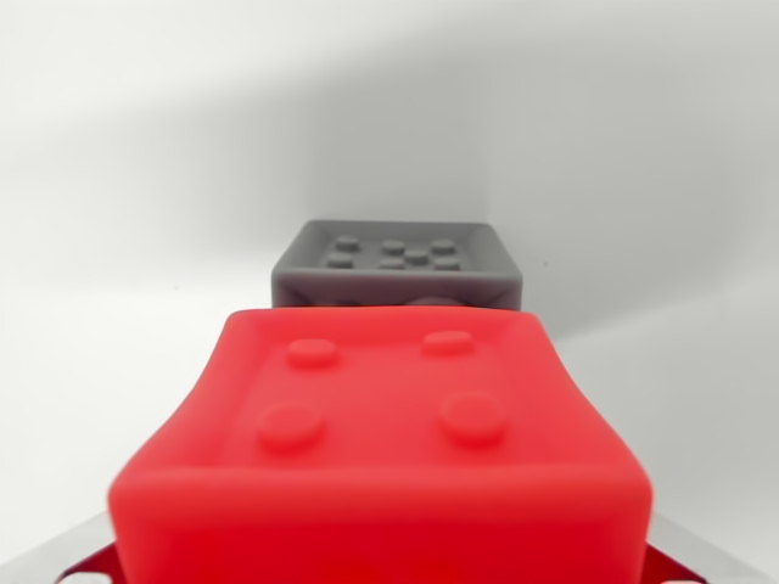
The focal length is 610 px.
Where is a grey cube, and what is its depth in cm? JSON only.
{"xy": [338, 262], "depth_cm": 14.1}
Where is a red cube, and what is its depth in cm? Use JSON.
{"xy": [398, 492], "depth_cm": 6.6}
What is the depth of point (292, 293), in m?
0.131
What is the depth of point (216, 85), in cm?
16.8
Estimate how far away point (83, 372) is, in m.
0.194
